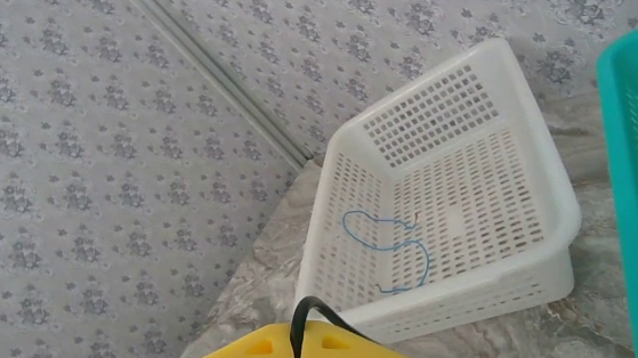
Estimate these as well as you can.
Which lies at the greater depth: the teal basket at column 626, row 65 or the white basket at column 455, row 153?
the white basket

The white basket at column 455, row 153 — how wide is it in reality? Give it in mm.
264 mm

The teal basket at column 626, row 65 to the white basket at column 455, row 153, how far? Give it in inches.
9.6 in

